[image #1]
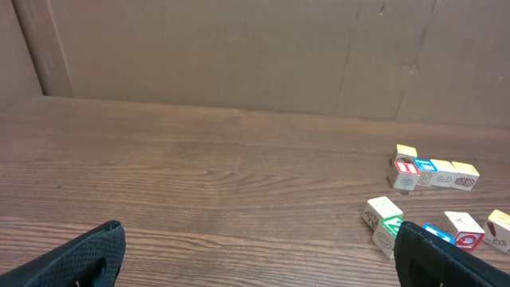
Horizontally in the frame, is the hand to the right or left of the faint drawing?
left
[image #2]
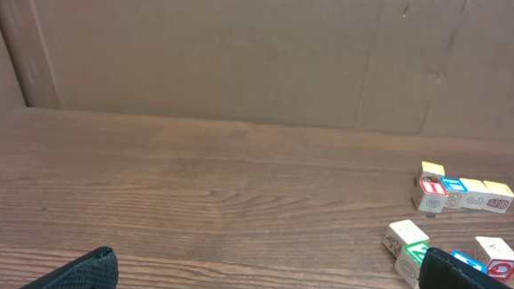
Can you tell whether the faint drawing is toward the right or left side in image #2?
right
